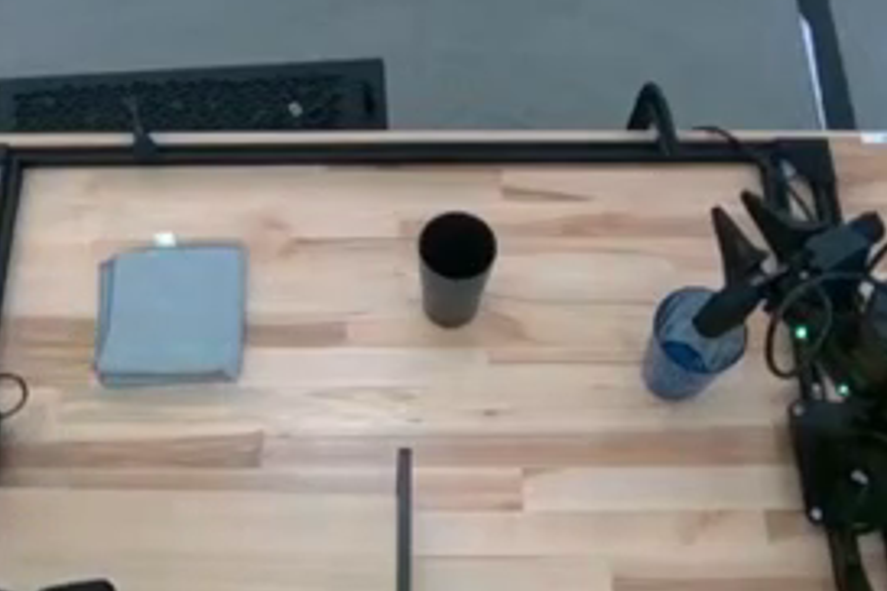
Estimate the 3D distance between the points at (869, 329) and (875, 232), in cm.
14.1
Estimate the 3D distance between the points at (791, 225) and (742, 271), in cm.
7.6
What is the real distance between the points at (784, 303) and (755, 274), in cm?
3.5
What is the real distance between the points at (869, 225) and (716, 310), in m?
0.168
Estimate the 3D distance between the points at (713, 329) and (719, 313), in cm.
2.6
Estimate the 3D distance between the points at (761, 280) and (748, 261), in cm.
2.7
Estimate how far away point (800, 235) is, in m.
0.923
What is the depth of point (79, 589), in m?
0.776
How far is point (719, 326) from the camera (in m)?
0.888
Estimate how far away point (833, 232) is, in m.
0.852
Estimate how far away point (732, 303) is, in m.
0.870
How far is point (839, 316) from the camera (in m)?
0.872
